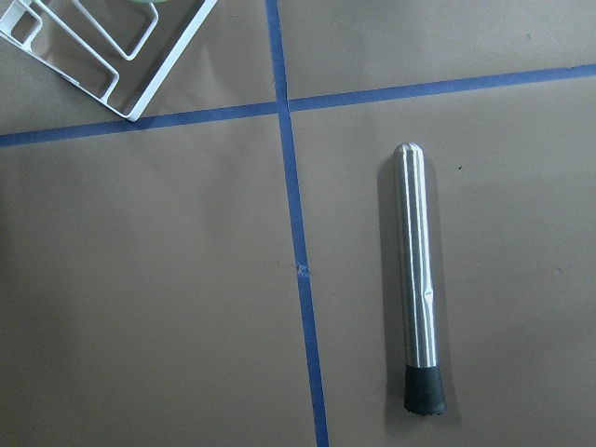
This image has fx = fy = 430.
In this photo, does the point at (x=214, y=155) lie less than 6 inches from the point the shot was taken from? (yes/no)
no

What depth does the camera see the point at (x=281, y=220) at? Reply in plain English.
13.9 inches or so.

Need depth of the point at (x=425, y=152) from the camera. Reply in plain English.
The depth is 13.8 inches.

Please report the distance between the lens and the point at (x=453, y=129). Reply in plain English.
Roughly 13.8 inches from the viewpoint.

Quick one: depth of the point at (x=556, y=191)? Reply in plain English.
Depth: 13.8 inches.

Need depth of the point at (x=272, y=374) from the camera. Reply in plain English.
Somewhere near 13.9 inches.

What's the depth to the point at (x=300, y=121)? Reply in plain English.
13.9 inches.

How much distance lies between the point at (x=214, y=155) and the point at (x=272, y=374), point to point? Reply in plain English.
I get 7.3 inches.

